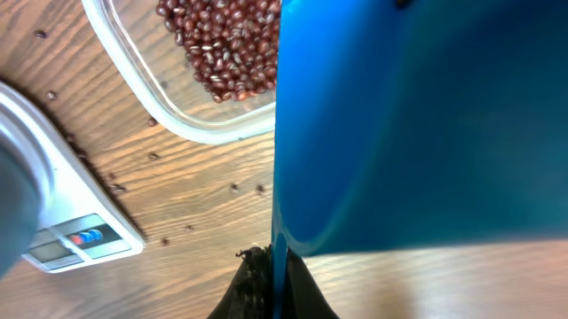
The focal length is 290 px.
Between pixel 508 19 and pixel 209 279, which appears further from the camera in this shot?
pixel 209 279

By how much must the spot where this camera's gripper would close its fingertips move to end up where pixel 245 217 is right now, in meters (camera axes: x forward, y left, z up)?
(0.175, 0.034, -0.021)

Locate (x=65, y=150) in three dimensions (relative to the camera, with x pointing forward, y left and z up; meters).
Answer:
(0.252, 0.191, 0.007)

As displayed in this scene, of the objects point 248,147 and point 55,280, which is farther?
point 55,280

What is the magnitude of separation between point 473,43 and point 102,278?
0.44 m

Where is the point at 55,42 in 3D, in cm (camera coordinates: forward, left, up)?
(22.3, 17.7, 9.0)

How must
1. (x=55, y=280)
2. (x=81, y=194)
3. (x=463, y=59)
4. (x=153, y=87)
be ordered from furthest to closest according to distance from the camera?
(x=55, y=280)
(x=81, y=194)
(x=463, y=59)
(x=153, y=87)

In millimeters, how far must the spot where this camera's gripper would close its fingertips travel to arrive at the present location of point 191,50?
139

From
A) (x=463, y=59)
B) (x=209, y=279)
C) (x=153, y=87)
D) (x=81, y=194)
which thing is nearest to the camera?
(x=153, y=87)

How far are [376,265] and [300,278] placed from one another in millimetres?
226

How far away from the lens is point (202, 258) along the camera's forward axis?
0.30m

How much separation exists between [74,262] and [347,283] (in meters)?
0.30

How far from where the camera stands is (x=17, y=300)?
0.41 metres

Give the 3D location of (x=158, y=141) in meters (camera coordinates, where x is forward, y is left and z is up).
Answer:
(0.248, 0.106, 0.015)

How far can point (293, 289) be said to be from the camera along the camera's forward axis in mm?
65

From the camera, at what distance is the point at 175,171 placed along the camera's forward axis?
10.21 inches

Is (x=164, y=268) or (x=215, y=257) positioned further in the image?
(x=164, y=268)

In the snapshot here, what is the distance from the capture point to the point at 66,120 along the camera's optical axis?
255mm

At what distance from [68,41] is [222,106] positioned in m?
0.13

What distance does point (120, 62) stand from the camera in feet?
0.47

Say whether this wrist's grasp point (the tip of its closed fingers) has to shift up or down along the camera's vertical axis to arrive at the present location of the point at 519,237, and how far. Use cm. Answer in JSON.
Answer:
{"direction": "down", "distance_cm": 2.8}

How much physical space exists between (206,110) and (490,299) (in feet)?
1.00

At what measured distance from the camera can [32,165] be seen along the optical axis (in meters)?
0.24

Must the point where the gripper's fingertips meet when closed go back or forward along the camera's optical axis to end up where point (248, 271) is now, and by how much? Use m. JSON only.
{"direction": "back", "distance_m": 0.021}

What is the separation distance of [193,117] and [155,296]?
24.9 centimetres

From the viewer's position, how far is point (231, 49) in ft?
0.58

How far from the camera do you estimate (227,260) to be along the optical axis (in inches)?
11.79
